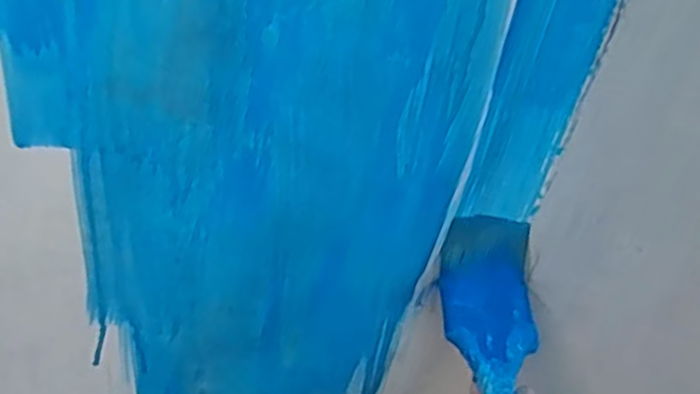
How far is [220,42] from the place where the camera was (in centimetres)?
34.6

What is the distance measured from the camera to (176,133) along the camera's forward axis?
0.367 meters

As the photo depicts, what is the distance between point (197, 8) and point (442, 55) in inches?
5.35

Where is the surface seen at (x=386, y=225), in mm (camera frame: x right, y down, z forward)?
(22, 19, 459)

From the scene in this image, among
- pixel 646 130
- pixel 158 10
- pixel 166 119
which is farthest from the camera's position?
pixel 646 130

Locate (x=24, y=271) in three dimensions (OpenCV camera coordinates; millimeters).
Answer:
(-185, 42, 386)

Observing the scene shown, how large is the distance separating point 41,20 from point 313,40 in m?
0.129

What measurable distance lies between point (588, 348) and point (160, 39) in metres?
0.317

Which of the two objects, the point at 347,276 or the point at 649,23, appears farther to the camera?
the point at 347,276

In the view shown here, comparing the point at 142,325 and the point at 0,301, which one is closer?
the point at 0,301

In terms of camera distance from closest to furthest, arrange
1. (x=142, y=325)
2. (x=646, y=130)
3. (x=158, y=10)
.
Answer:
(x=158, y=10), (x=646, y=130), (x=142, y=325)

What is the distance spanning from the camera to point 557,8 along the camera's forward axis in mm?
401

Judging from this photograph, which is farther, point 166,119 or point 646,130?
point 646,130

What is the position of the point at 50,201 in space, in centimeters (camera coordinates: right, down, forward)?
(-15.9, 0.2, 36.4)

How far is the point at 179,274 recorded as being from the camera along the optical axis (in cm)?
42.7

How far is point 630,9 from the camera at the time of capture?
1.330ft

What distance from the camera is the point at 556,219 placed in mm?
477

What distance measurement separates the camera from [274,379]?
0.520 metres

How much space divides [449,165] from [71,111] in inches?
8.83

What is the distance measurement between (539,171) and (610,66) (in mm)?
81

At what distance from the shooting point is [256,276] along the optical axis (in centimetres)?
44.9

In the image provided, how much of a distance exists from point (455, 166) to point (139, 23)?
8.31 inches

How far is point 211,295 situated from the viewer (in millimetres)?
447
